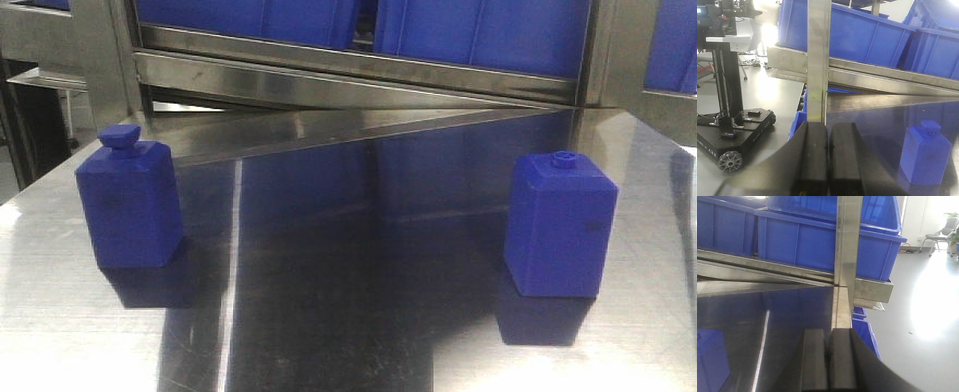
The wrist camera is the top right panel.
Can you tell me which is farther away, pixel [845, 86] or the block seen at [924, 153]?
My answer is pixel [845, 86].
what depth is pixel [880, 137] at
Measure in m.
It's about 0.387 m away.
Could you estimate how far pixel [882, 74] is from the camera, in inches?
Roughly 26.1 in.
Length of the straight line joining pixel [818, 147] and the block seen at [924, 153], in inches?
I'd say 8.9 in.
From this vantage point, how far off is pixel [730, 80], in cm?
About 139.9 cm.
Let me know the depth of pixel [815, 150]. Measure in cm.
Approximately 8.9 cm.
